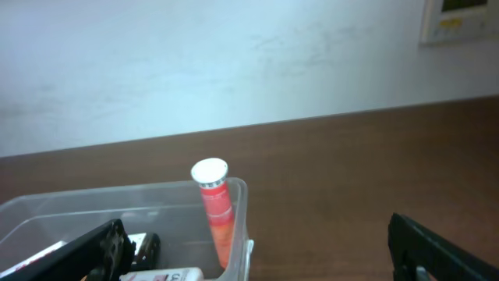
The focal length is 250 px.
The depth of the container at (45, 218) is 13.5in.
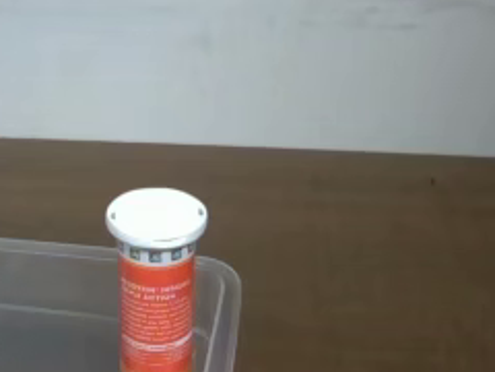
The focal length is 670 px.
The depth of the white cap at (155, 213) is 9.1in.
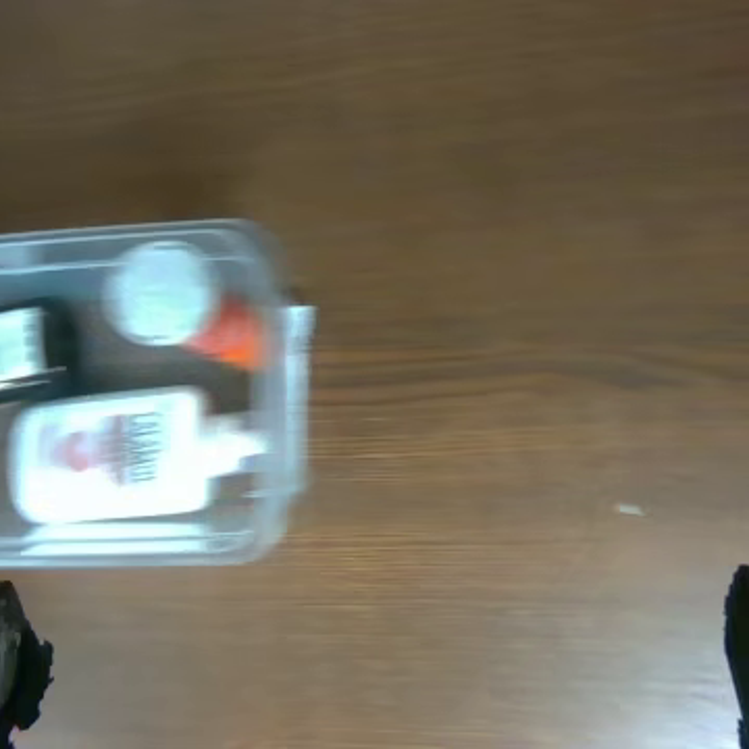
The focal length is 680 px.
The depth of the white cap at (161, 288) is 8.7in.
